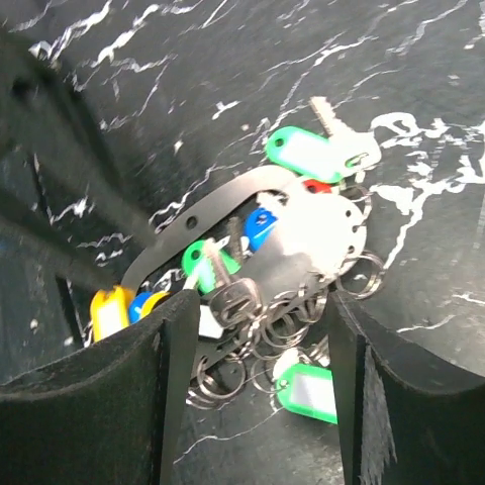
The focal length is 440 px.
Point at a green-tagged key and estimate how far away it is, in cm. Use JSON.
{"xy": [299, 151], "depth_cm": 22.9}
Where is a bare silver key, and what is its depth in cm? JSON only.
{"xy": [356, 146], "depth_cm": 22.4}
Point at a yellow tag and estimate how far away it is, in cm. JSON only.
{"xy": [108, 307], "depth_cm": 23.5}
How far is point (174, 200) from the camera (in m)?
0.251
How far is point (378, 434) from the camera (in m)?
0.070
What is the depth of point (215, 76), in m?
0.262
